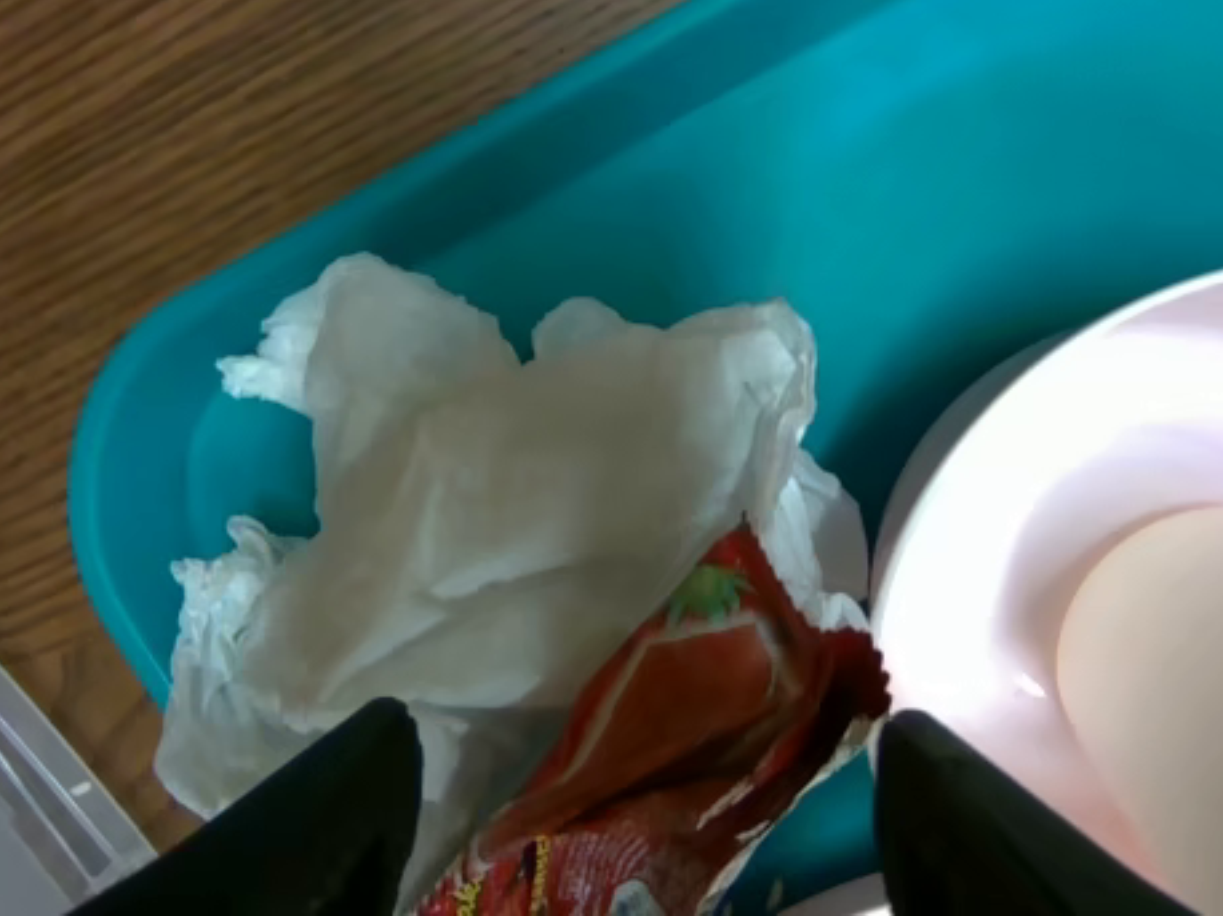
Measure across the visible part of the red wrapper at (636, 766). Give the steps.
True size ≈ 3.1 cm
Edges: (574, 709), (733, 856)
Apparent size = √((733 − 574)² + (856 − 709)²) = 217 px
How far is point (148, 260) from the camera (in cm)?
16.7
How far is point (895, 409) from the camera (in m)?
0.164
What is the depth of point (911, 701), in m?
0.161
